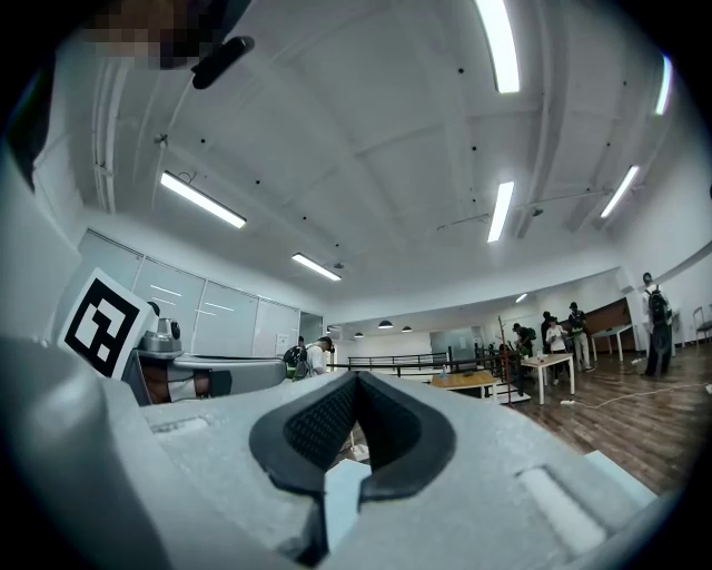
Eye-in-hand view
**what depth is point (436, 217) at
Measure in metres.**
2.831 metres

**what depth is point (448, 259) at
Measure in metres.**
3.573 metres

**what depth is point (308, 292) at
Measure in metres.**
4.146 metres

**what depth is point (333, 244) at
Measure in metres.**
3.606 metres

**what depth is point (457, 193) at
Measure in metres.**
2.271 metres

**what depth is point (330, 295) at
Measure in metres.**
4.870 metres

